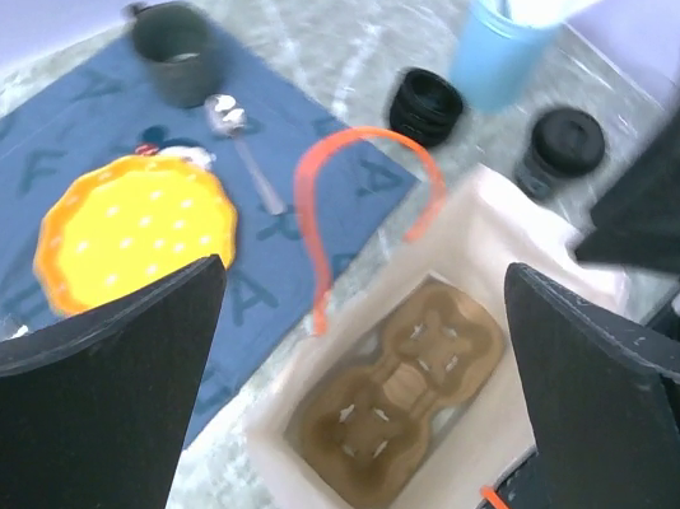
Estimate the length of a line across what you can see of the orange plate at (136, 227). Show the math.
Real size ≈ 19.7 cm
Edge pixels: (35, 255), (227, 197)
Apparent size = √((227 - 35)² + (255 - 197)²) = 201 px
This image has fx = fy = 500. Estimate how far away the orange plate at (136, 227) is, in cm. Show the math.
Depth = focal length × real size / apparent size = 500 × 19.7 / 201 = 49.0 cm
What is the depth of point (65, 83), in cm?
60.5
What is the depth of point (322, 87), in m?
0.65
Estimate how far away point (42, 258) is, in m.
0.50
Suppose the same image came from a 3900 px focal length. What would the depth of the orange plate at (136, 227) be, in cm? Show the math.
Depth = focal length × real size / apparent size = 3900 × 19.7 / 201 = 382.2 cm
